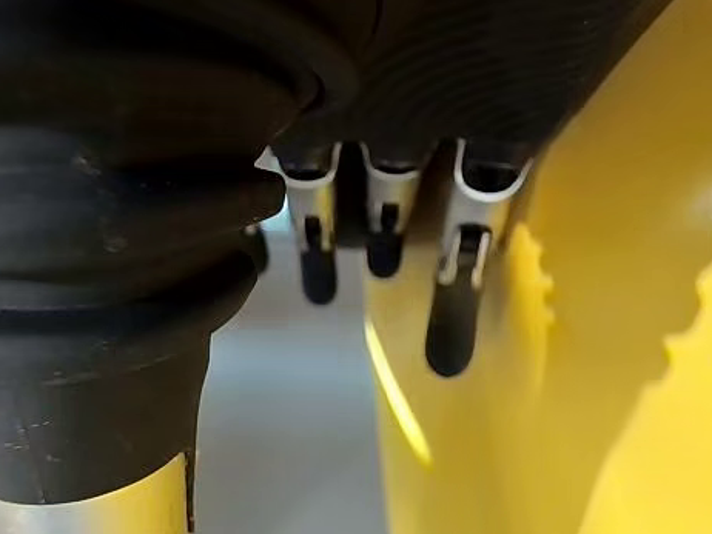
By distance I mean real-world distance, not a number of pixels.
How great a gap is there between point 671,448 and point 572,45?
0.368 feet

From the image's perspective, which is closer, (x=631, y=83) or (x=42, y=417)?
(x=42, y=417)

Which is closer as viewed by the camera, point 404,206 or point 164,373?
point 164,373

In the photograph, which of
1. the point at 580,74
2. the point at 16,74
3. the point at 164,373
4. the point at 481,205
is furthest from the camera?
the point at 481,205

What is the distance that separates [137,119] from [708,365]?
140mm

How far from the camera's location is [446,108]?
0.317ft

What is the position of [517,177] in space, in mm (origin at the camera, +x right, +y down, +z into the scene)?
(43, -23, 131)

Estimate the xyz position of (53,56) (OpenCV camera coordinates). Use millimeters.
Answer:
(-25, -18, 40)

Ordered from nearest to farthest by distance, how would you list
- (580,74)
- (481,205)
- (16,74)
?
(16,74)
(580,74)
(481,205)

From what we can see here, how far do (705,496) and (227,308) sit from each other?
13.6 centimetres

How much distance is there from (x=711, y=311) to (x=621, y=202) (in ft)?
0.115

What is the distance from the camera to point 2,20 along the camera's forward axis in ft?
0.123

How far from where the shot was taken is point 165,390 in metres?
0.062

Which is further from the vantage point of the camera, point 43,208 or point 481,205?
point 481,205

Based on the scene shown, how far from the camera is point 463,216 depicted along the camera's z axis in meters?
0.135

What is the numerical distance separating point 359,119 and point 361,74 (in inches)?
0.77

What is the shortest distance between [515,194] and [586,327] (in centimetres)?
5.0

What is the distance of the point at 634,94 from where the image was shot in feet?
0.391

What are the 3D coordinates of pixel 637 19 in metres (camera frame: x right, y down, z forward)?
(0.046, -0.040, 0.085)

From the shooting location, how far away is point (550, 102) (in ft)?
0.317

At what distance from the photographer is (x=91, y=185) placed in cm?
4.5

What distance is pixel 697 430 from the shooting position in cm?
12.4

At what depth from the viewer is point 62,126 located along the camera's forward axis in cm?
4.3
